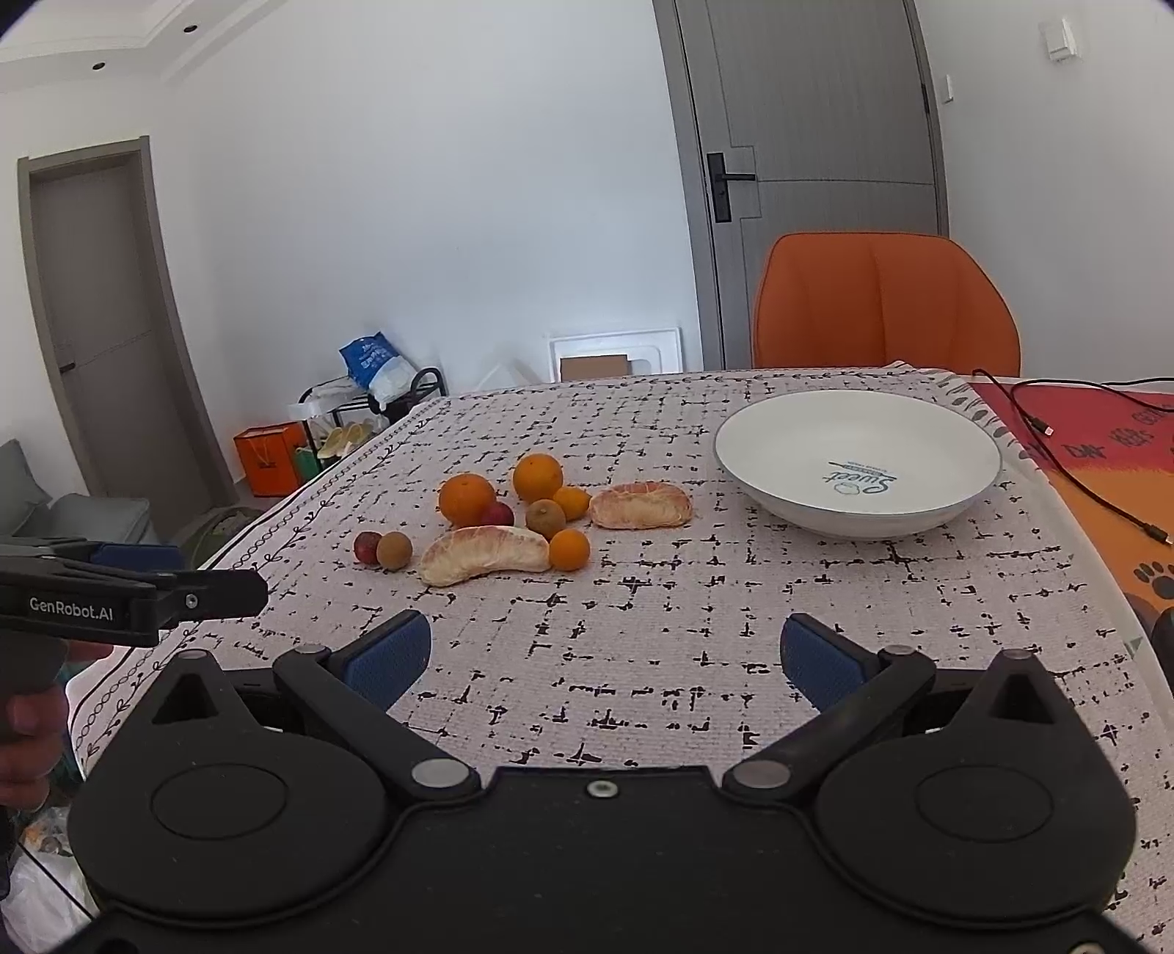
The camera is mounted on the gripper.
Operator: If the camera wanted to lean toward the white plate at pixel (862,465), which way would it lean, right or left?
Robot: Right
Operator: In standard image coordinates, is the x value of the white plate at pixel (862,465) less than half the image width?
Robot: No
